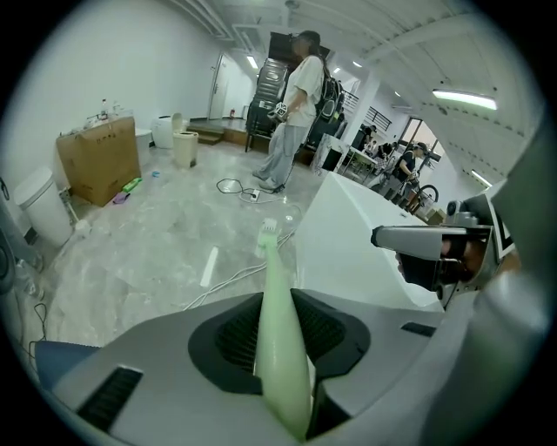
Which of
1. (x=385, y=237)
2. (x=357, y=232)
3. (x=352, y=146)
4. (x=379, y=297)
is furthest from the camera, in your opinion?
(x=352, y=146)

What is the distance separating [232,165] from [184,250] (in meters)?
1.36

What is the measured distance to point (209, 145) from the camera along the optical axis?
205.9 cm

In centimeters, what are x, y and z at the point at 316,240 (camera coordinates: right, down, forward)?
(20.1, 9.2, 68.1)

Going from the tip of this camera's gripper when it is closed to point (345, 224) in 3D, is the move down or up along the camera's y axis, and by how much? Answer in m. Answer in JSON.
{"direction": "up", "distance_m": 0.051}

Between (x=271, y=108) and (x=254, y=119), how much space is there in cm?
44.6

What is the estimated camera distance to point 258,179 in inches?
61.39

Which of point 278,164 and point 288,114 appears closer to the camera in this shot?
point 288,114

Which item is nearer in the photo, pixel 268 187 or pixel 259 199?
pixel 259 199

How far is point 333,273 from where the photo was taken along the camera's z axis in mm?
473

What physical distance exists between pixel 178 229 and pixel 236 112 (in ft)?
19.35

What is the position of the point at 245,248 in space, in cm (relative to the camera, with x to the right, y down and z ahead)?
(-21.0, 16.2, 83.0)

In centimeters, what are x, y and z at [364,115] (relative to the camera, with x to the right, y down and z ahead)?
(180.5, -228.2, 201.4)

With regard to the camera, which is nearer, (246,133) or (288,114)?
(288,114)

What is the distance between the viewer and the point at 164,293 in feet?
1.58

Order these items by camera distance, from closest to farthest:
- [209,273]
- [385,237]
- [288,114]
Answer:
[385,237] < [209,273] < [288,114]

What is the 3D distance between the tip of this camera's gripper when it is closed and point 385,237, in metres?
0.12

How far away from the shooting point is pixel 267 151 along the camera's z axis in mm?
2552

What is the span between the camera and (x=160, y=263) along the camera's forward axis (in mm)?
572

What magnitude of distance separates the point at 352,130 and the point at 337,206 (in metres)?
2.89

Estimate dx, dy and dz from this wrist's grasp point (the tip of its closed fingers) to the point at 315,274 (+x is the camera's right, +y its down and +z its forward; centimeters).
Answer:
(17.1, 19.5, 49.3)

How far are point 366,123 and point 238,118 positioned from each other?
7.37m

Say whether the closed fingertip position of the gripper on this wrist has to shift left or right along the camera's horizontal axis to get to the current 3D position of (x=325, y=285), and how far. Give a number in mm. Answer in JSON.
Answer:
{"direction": "right", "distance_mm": 188}

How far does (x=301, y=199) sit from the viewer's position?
1.53 m

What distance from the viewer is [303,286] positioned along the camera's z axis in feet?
2.23

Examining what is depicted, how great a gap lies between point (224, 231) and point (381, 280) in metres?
0.88

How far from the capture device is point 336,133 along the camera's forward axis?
2.53 metres
